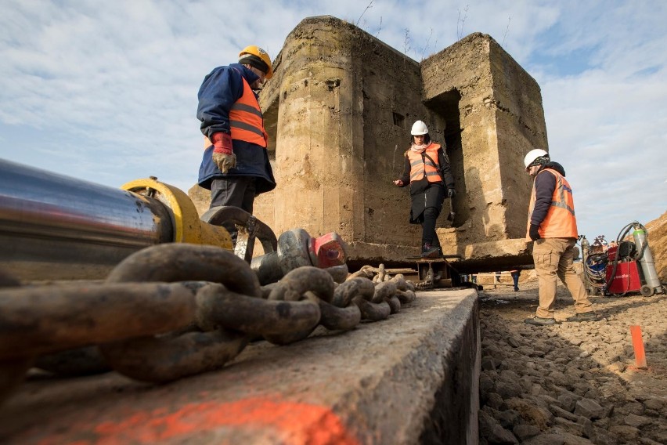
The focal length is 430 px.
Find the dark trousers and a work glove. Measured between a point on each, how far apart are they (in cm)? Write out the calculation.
Dark trousers: at (233, 197), depth ~ 278.4 cm
Work glove: at (223, 151), depth ~ 262.1 cm
Gap across the image ~ 26.6 cm
Depth gap = 278.4 - 262.1 = 16.3 cm
Distance = sqrt(gap across the image**2 + depth gap**2) = sqrt(26.6**2 + 16.3**2) = 31.2 cm
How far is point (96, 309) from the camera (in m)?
0.820
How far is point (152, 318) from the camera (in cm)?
86.1
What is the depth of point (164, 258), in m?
0.966
